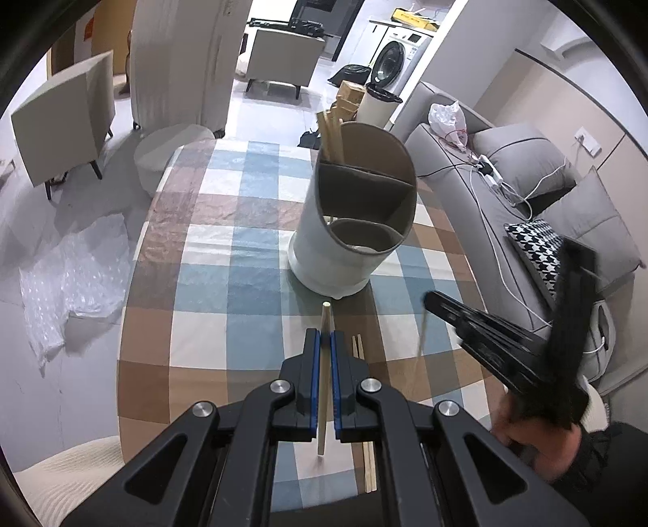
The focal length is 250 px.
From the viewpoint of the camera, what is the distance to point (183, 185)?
32.9 cm

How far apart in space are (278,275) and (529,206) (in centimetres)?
107.4

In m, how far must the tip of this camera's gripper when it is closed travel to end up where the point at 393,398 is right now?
0.06

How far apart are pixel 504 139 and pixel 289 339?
49.16 inches

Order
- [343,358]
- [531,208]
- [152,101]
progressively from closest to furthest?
[343,358], [152,101], [531,208]

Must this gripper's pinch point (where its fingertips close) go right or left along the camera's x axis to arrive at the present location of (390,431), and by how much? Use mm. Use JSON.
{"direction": "right", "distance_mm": 18}

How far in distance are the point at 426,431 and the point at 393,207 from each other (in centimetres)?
24.0

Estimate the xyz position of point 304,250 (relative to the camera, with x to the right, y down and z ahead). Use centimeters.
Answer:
(-2.0, -2.8, 26.6)

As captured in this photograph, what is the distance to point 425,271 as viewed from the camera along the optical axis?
403 mm

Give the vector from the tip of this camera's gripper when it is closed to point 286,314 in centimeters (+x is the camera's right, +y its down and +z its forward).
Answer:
(-4.3, 0.9, 15.7)

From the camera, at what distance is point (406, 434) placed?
5.4 cm

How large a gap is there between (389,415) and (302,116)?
5.171 ft

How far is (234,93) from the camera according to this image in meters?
1.24

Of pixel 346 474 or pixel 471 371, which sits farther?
pixel 471 371

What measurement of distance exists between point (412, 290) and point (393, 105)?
1.38 meters

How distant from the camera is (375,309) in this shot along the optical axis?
33.1cm

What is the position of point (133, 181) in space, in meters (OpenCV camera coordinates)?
(-0.709, -0.357, 0.678)

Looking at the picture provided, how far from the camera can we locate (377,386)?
7.7 cm

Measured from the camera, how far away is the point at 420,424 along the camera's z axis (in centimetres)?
6.2

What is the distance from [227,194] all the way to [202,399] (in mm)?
285

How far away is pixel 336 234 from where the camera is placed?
0.758 ft

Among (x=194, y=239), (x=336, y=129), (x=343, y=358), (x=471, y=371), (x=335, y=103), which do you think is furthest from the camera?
(x=335, y=103)

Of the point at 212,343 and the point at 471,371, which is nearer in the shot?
the point at 212,343

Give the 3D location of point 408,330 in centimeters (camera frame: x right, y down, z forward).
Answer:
(11.9, 7.6, 33.2)

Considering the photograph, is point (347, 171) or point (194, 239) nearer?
point (347, 171)

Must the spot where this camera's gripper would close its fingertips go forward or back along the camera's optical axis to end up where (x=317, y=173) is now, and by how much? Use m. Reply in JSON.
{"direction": "forward", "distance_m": 0.079}

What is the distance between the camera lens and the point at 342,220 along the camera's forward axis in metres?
0.23
